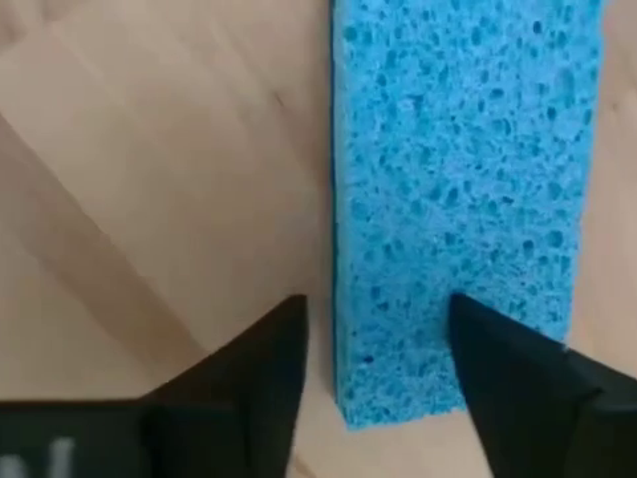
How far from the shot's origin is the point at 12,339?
0.098 m

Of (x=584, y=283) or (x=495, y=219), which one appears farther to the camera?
(x=584, y=283)

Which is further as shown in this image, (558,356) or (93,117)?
(93,117)

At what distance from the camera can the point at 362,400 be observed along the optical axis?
0.107 m

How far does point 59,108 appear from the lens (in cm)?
9.3

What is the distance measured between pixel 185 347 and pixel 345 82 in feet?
0.238

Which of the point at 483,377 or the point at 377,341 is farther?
the point at 377,341

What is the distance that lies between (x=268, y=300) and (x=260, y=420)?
1.73 inches

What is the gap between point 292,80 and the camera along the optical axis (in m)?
0.101

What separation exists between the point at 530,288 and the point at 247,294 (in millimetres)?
72

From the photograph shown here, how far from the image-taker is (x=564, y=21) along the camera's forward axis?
0.095 metres

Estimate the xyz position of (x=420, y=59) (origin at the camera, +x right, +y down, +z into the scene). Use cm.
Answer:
(2.2, -3.9, 9.2)

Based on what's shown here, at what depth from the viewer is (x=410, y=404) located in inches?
4.29

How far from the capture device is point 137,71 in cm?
9.4

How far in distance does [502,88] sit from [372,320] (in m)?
0.062

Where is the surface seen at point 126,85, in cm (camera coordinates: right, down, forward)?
(-4.1, -3.3, 9.4)

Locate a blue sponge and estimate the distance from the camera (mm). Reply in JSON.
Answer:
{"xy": [466, 159], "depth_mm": 97}

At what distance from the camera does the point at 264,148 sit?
0.102 metres
